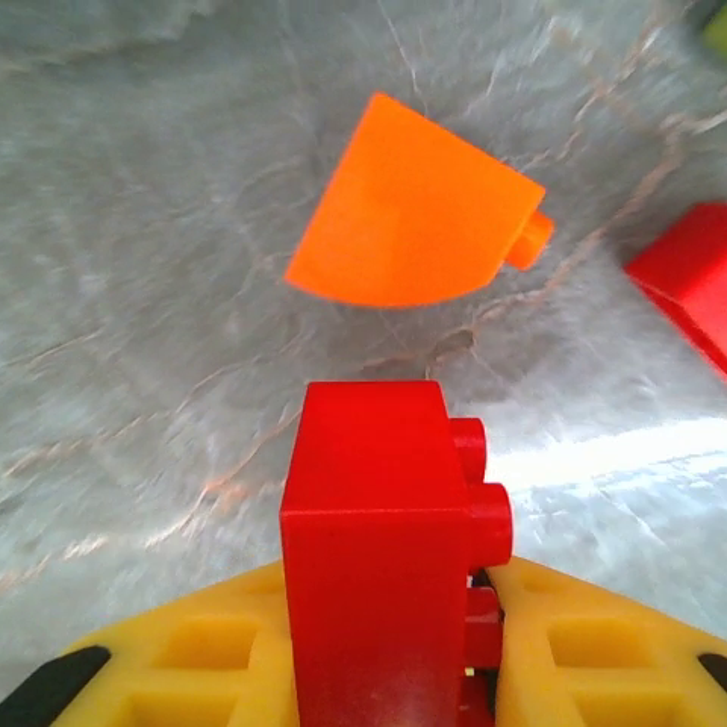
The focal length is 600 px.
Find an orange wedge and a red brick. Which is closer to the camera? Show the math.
Orange wedge: pixel (408, 205), depth ≈ 8.9 cm
Red brick: pixel (377, 530), depth ≈ 5.8 cm
Comparison: 5.8 < 8.9
Answer: red brick
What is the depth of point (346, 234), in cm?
9.1
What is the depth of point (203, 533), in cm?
14.8
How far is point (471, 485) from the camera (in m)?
0.07
